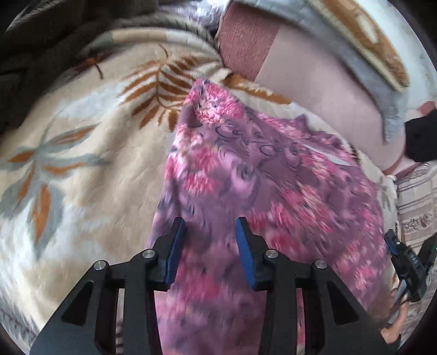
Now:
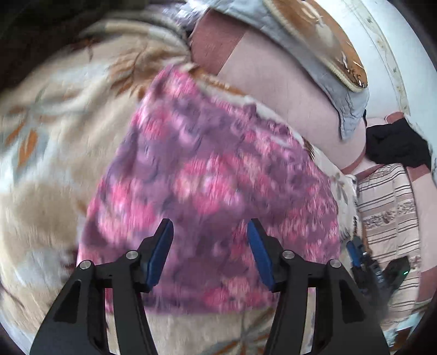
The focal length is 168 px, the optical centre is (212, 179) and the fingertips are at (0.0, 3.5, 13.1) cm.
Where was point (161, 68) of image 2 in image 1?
[191, 80]
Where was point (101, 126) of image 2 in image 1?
[128, 175]
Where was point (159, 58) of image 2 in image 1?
[187, 68]
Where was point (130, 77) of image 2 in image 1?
[154, 99]
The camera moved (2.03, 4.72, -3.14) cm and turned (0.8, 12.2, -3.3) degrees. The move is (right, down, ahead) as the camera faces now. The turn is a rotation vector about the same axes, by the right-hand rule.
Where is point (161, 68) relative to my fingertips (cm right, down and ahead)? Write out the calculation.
Same point in image 1: (191, 80)
Lens distortion: too large to triangulate
Estimated depth ≈ 21.4 cm
Right of the camera ≈ -8.0 cm
Down from the camera ≈ -17.4 cm
From the fingertips = (right, down, depth) - fingertips = (-8.0, -17.4, 21.4) - (0.0, 3.5, 13.1) = (-8.0, -20.9, 8.3) cm
Between the fingers? no
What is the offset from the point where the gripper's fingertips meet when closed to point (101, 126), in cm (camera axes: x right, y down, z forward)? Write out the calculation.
Same point in image 1: (128, 175)
Lens distortion: too large to triangulate
Estimated depth ≈ 13.8 cm
Right of the camera ≈ -11.2 cm
Down from the camera ≈ -5.3 cm
From the fingertips = (right, down, depth) - fingertips = (-11.2, -5.3, 13.8) - (0.0, 3.5, 13.1) = (-11.2, -8.8, 0.7) cm
Between the fingers? no
